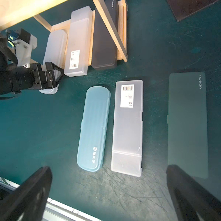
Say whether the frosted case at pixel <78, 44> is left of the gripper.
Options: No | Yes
Yes
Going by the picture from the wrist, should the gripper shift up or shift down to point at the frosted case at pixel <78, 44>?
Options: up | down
up
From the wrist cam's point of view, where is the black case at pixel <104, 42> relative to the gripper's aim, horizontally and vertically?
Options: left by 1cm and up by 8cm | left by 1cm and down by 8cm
left by 1cm and up by 8cm
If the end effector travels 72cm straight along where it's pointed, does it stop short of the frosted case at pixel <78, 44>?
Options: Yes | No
No
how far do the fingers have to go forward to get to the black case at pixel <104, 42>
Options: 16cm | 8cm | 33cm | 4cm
33cm
